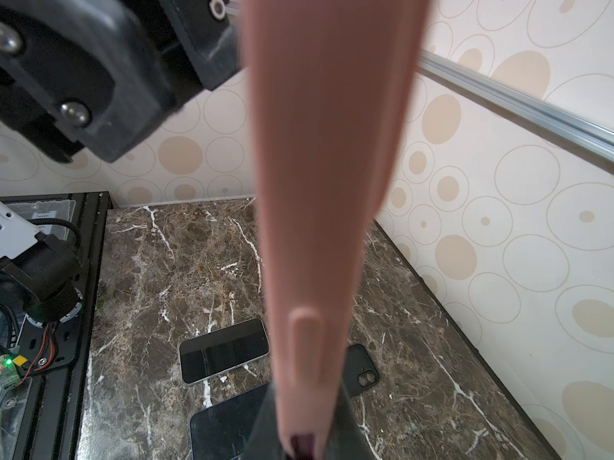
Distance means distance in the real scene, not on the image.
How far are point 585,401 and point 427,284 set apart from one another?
1.100ft

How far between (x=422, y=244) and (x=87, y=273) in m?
0.773

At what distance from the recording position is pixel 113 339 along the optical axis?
0.432m

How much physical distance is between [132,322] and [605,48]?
0.855 meters

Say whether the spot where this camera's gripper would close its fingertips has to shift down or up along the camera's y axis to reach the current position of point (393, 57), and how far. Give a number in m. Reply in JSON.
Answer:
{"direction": "up", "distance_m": 0.073}

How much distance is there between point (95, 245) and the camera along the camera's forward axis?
1.776 ft

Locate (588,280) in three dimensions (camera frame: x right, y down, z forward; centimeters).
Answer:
(46.9, 7.8, 42.9)

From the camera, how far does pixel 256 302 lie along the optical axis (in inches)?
21.16

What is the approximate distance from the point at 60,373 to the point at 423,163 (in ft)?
2.710

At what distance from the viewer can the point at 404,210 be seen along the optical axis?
2.496ft

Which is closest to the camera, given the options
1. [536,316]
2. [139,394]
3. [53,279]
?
[53,279]

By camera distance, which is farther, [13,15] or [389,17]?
[13,15]

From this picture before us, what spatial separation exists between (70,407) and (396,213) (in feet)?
2.595

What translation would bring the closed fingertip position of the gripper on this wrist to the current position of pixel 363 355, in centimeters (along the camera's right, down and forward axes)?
(11.3, 18.0, 41.2)

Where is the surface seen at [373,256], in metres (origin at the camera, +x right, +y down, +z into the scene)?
(0.185, 0.069, 0.713)

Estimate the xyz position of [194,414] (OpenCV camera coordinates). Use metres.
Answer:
(-0.168, 0.257, 0.386)

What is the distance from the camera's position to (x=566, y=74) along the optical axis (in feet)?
1.376

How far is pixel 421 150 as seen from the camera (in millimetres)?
686

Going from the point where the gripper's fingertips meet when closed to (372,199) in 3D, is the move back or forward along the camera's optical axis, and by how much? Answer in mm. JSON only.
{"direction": "back", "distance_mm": 51}

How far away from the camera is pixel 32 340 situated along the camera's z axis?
39.9cm

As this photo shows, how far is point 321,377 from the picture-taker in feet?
0.184

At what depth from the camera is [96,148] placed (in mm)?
88

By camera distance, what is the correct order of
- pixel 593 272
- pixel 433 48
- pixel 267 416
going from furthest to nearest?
pixel 433 48 → pixel 593 272 → pixel 267 416

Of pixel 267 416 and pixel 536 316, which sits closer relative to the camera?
pixel 267 416

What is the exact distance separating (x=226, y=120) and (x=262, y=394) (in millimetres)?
580

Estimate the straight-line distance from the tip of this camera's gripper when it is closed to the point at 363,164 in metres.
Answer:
0.081

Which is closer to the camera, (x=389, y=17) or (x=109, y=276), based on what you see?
(x=389, y=17)
